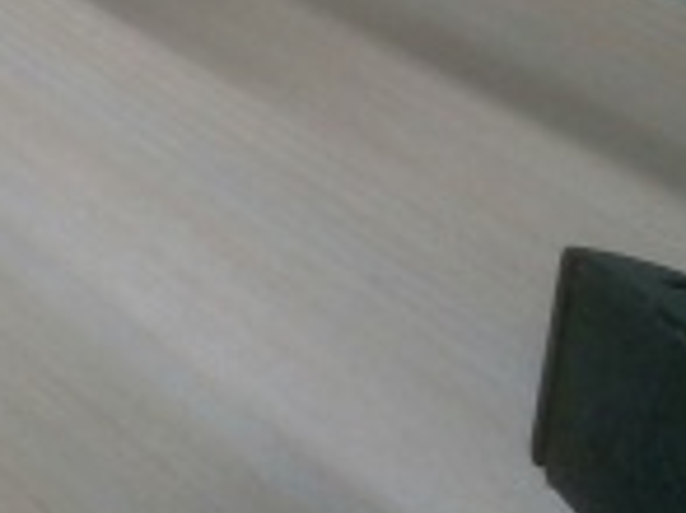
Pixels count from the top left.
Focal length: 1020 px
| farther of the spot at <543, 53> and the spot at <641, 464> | the spot at <543, 53> |
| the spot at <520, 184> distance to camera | 167 mm |
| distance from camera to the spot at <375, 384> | 149 mm |
